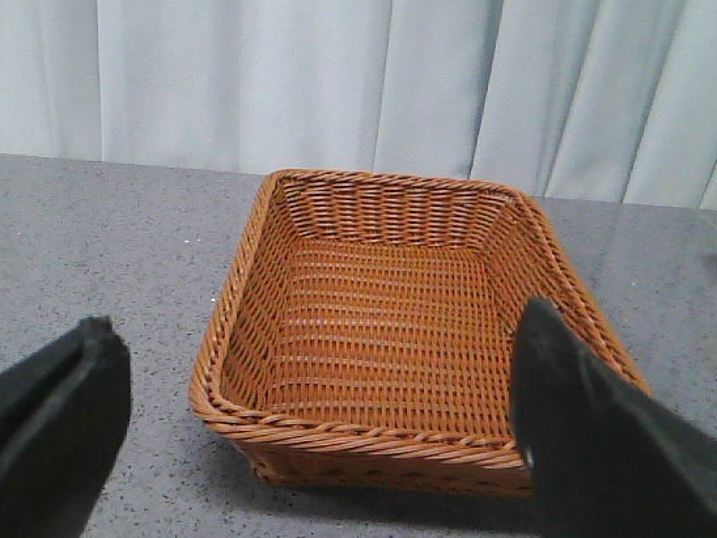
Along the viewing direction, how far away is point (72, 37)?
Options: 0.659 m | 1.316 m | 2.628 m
0.659 m
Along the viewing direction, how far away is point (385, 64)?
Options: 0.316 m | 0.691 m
0.691 m
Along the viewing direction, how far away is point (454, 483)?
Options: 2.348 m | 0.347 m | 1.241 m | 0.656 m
0.347 m
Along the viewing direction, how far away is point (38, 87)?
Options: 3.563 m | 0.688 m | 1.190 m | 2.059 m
0.688 m
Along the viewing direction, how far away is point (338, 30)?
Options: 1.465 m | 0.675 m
0.675 m
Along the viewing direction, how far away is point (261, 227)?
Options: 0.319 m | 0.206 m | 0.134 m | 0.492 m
0.492 m
